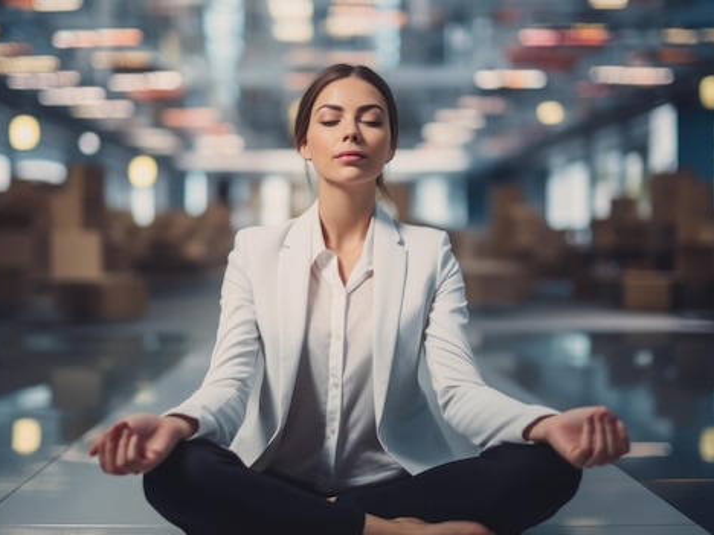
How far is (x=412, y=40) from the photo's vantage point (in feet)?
51.5

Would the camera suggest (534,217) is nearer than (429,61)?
Yes

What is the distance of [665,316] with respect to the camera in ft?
31.2

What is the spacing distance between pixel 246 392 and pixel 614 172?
2312 centimetres

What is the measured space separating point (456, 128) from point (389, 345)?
84.8 ft

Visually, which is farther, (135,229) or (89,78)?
(89,78)

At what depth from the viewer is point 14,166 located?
2119 centimetres

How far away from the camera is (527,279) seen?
11.7 meters

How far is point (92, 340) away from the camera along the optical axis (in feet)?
22.9

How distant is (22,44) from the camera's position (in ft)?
45.5

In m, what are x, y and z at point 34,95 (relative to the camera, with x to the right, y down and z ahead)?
(-7.46, -3.99, 19.40)

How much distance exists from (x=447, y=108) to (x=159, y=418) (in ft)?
71.7

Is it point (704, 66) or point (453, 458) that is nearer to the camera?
point (453, 458)

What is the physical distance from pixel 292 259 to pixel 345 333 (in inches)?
7.9

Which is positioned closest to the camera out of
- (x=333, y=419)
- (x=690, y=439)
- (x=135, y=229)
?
(x=333, y=419)

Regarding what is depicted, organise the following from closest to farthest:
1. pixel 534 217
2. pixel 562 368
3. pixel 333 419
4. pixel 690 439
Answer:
pixel 333 419 < pixel 690 439 < pixel 562 368 < pixel 534 217

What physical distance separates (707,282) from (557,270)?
10.6 feet

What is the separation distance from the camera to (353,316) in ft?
6.18

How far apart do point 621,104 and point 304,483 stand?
19.8 m

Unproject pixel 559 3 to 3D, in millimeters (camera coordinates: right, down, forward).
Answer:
(2719, -3552, 11431)

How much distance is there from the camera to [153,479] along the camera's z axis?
161 cm

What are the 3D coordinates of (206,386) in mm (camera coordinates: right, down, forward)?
(-319, 253, 1788)

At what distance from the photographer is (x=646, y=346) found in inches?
261
